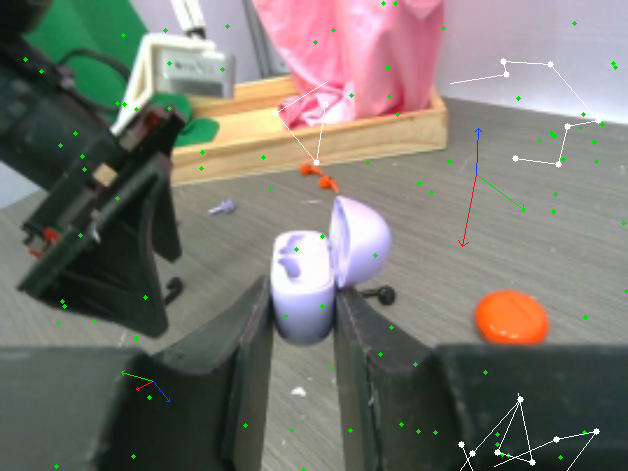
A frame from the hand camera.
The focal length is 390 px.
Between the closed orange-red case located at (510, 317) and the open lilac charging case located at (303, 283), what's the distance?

Around 23cm

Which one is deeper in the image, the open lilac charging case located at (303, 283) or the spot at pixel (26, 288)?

The spot at pixel (26, 288)

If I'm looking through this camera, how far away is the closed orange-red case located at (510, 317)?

Around 28cm

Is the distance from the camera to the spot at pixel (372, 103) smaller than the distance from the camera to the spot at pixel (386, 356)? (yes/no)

No

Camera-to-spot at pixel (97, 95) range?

Around 56cm

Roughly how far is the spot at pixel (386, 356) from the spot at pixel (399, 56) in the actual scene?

Around 44cm

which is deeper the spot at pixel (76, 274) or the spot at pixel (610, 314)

The spot at pixel (610, 314)

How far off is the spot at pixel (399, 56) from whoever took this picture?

Around 44cm

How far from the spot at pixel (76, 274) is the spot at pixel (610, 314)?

Around 36cm

